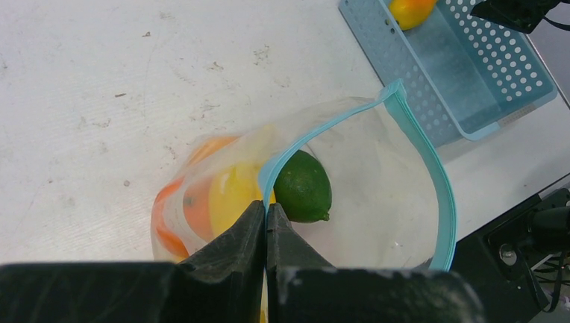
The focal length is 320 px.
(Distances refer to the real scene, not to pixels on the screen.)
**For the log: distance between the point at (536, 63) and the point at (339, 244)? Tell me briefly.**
About 40.3 cm apart.

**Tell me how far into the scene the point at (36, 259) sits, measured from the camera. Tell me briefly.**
31.4 cm.

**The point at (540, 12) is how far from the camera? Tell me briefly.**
Approximately 36.6 cm.

